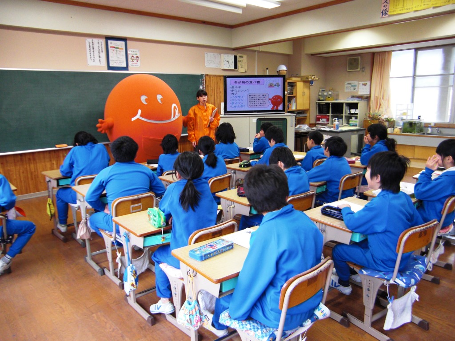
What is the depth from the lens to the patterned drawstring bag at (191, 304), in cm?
178.4
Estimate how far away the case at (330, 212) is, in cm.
241.3
